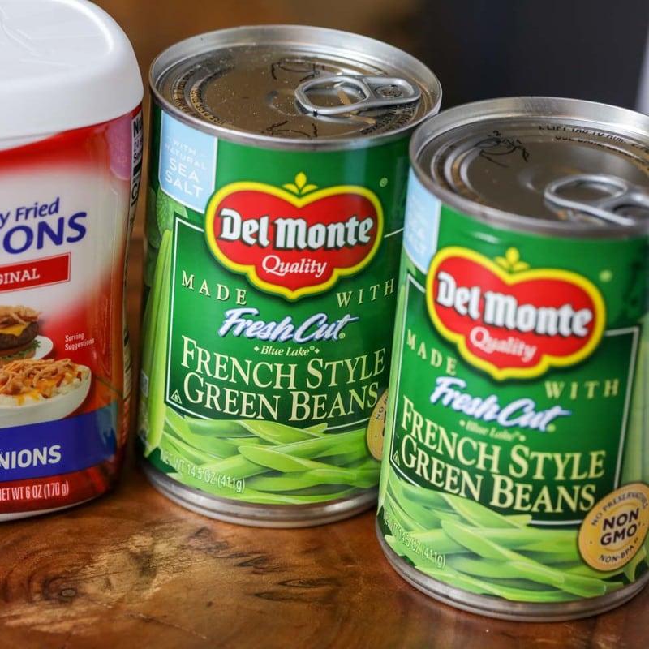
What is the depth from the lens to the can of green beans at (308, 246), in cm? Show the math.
Edges: (298, 25), (280, 527)
Actual size across the view: about 13.1 cm
Apparent size = sqrt((298 - 280)^2 + (527 - 25)^2) = 502 px
Focal length: about 2430 px
Depth = focal length * actual size / apparent size = 2430 * 13.1 / 502 = 63.4 cm
